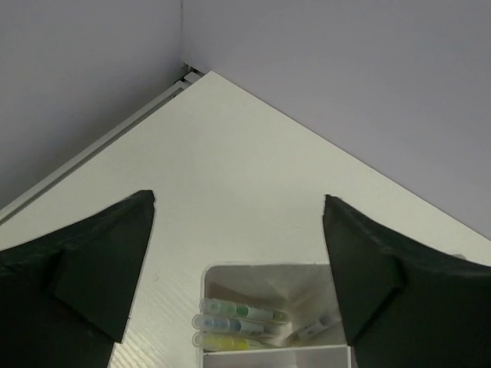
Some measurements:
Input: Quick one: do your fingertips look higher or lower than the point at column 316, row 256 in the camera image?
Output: The fingertips are higher in the camera image.
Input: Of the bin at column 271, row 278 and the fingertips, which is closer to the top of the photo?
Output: The fingertips are closer to the top edge than the bin at column 271, row 278.
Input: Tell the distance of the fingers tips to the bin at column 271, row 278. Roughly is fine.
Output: Around 0.10 meters to the bin at column 271, row 278.
